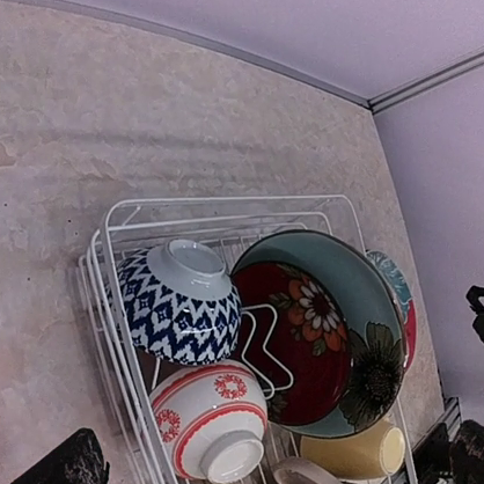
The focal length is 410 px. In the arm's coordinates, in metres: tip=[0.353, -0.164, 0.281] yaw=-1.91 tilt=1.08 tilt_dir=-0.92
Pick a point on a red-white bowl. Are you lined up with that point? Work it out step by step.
Red-white bowl: at (209, 405)
Going straight down, the gripper lands at: (31, 406)
Offset right in the image ≈ 0.100 m
Offset up in the image ≈ 0.012 m
Image right, in the arm's axes = (cos(yaw), sin(yaw)) = (cos(-1.91), sin(-1.91)) = (-0.333, -0.943)
Image up, in the arm's axes = (-sin(yaw), cos(yaw)) = (0.943, -0.333)
Move = offset right * image right + offset up * image up = 0.100 * (-0.333, -0.943) + 0.012 * (0.943, -0.333) = (-0.022, -0.098) m
Goal = tip + move = (0.353, -0.164) + (-0.022, -0.098) = (0.331, -0.262) m
Distance to move = sqrt((-0.022)^2 + (-0.098)^2) = 0.100 m
Lined up (within 0.02 m)? 0.100 >= 0.02, so no
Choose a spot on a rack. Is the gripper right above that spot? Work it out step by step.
Rack: at (225, 222)
Going straight down, the gripper lands at: (31, 406)
Offset right in the image ≈ 0.194 m
Offset up in the image ≈ 0.218 m
Image right, in the arm's axes = (cos(yaw), sin(yaw)) = (cos(-1.91), sin(-1.91)) = (-0.333, -0.943)
Image up, in the arm's axes = (-sin(yaw), cos(yaw)) = (0.943, -0.333)
Move = offset right * image right + offset up * image up = 0.194 * (-0.333, -0.943) + 0.218 * (0.943, -0.333) = (0.141, -0.256) m
Goal = tip + move = (0.353, -0.164) + (0.141, -0.256) = (0.494, -0.420) m
Distance to move = sqrt(0.141^2 + (-0.256)^2) = 0.292 m
Lined up (within 0.02 m)? 0.292 >= 0.02, so no
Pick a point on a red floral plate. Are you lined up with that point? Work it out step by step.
Red floral plate: at (307, 341)
Going straight down, the gripper lands at: (31, 406)
Offset right in the image ≈ 0.199 m
Offset up in the image ≈ 0.067 m
Image right, in the arm's axes = (cos(yaw), sin(yaw)) = (cos(-1.91), sin(-1.91)) = (-0.333, -0.943)
Image up, in the arm's axes = (-sin(yaw), cos(yaw)) = (0.943, -0.333)
Move = offset right * image right + offset up * image up = 0.199 * (-0.333, -0.943) + 0.067 * (0.943, -0.333) = (-0.003, -0.210) m
Goal = tip + move = (0.353, -0.164) + (-0.003, -0.210) = (0.350, -0.374) m
Distance to move = sqrt((-0.003)^2 + (-0.210)^2) = 0.210 m
Lined up (within 0.02 m)? 0.210 >= 0.02, so no
